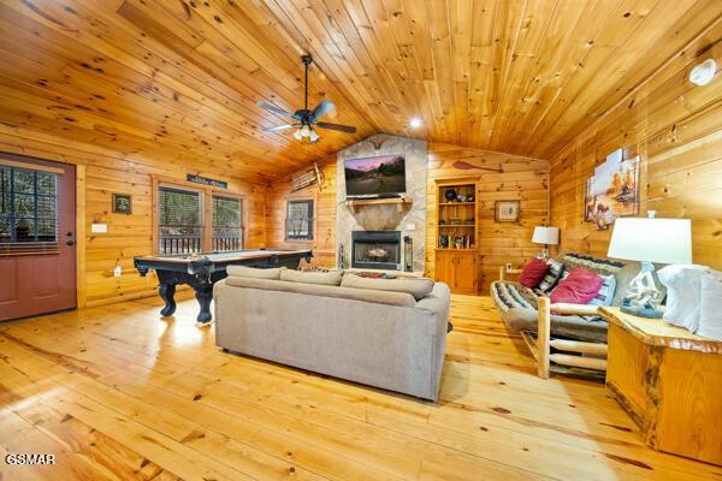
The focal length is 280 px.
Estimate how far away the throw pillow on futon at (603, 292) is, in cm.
233.6
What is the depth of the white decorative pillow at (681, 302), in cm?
152.3
